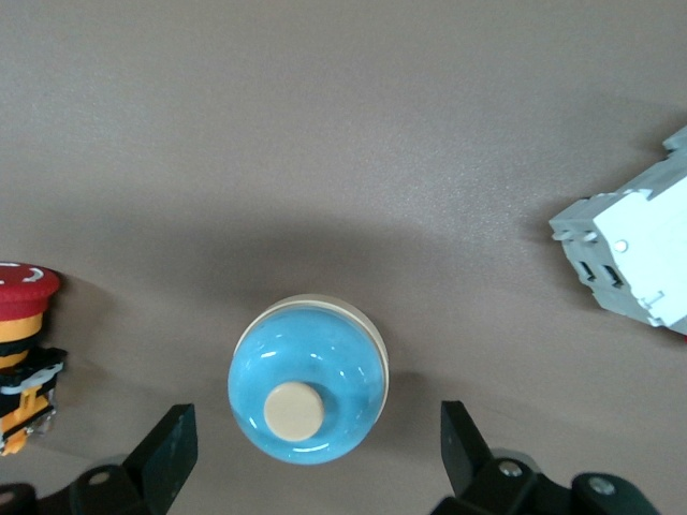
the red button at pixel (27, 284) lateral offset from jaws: 112 mm left
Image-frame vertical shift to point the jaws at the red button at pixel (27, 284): up
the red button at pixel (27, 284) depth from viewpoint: 159 mm
